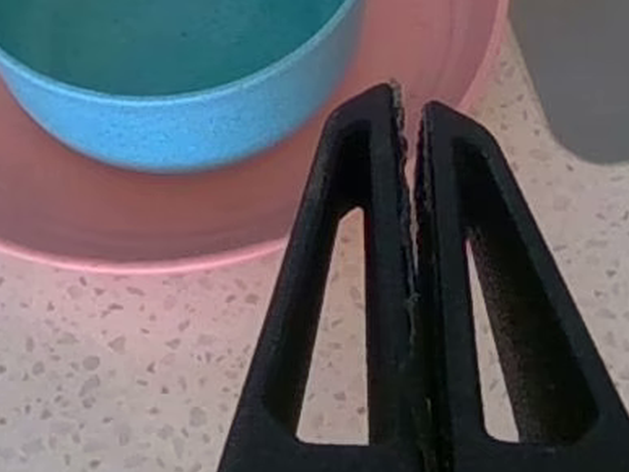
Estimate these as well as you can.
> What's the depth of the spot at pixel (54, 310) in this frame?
273 mm
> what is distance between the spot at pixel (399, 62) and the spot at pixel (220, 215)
67 mm
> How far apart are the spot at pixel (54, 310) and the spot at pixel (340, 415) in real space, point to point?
78 mm
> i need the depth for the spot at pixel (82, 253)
255 mm
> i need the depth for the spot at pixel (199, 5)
300 mm
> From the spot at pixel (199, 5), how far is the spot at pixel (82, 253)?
86 mm
